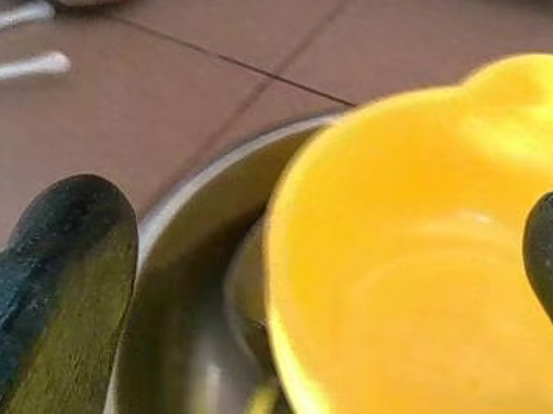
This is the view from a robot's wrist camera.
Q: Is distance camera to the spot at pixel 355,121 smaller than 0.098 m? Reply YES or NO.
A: NO
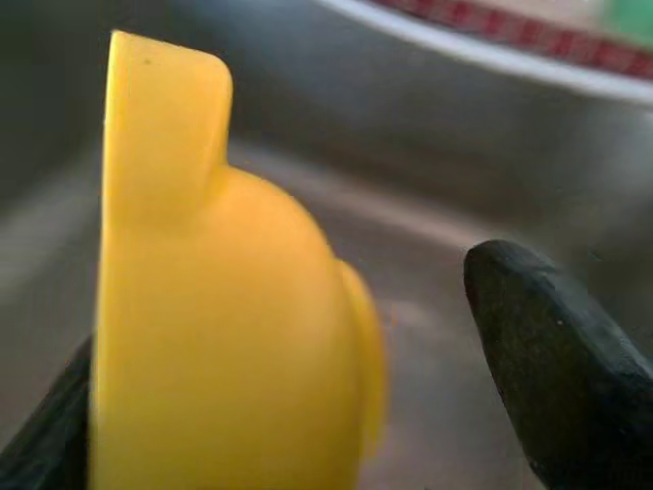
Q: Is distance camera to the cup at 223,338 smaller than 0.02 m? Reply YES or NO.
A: NO
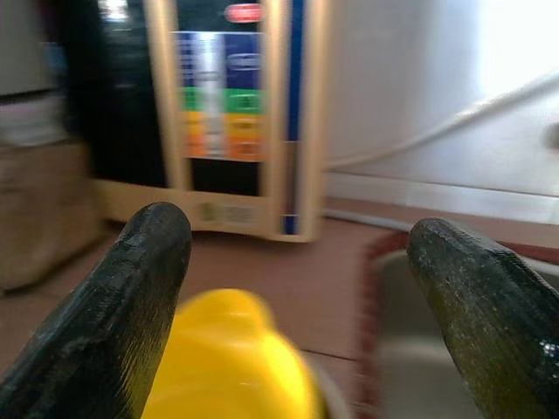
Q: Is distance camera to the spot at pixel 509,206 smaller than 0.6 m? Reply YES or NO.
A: YES
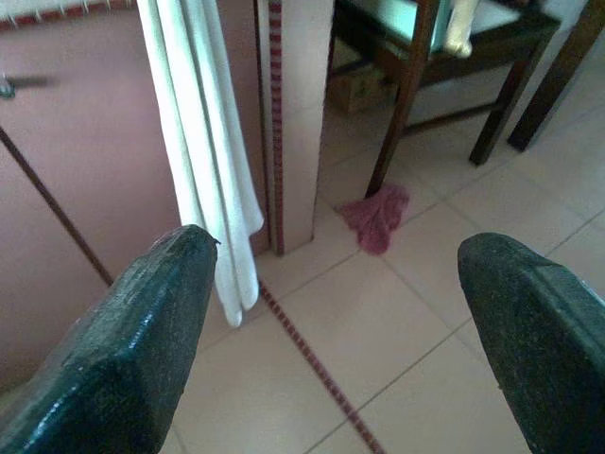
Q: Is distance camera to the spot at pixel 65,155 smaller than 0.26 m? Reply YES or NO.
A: NO
